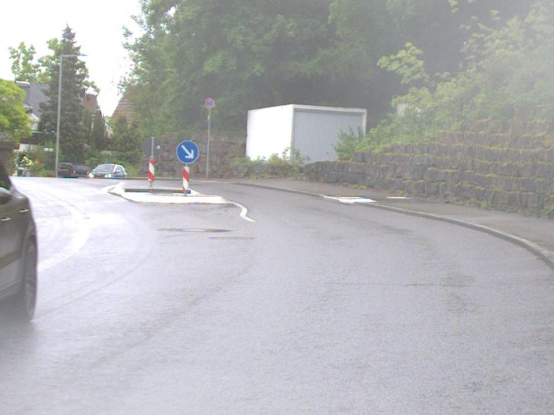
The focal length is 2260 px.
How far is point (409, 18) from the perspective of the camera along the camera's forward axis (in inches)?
2977

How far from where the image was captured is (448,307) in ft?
81.5

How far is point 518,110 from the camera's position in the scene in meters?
59.1

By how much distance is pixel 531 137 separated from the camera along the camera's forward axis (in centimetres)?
5762

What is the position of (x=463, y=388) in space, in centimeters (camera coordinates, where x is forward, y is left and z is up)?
(1579, -131, -126)

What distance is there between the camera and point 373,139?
250 feet

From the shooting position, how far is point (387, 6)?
78.1 metres

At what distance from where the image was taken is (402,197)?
6888 cm

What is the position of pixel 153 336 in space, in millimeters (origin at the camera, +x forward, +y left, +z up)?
(20112, 1093, -1141)

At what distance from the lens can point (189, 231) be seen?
5925cm

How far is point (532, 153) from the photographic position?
56.9 meters

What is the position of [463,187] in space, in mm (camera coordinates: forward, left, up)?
(62771, -5180, 555)
